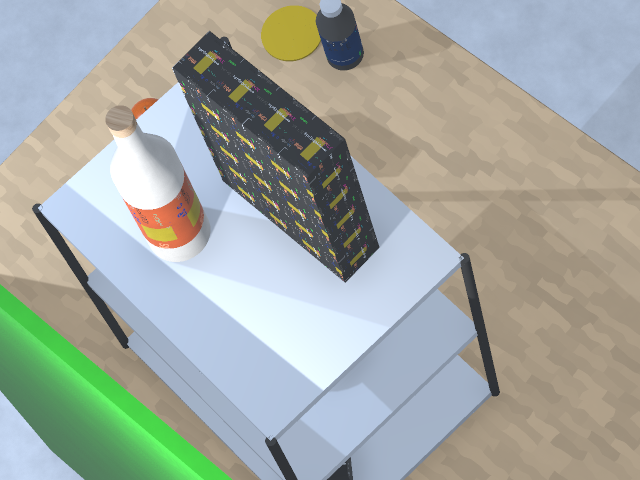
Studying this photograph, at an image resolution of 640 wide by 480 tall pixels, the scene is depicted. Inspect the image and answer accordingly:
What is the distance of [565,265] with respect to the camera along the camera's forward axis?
9.756ft

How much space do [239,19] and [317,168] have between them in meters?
0.99

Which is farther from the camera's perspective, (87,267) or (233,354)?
(87,267)

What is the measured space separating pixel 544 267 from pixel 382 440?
329mm

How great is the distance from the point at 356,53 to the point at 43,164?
1.577 feet

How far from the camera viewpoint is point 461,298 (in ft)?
9.77

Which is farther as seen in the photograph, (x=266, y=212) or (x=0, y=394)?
(x=0, y=394)

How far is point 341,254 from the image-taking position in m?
2.44

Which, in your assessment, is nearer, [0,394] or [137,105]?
[137,105]

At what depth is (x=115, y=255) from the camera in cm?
256.5

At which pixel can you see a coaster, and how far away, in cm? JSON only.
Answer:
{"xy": [290, 33], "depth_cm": 317.8}

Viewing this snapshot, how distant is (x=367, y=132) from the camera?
3.10m

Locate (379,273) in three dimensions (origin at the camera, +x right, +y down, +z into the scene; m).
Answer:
(0.068, 0.038, 2.506)

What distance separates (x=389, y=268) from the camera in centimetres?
250.6

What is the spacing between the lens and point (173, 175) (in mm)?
2385

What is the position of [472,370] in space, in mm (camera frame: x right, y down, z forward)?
(204, 175, 2919)

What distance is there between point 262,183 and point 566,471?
685 mm

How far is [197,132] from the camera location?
102.91 inches
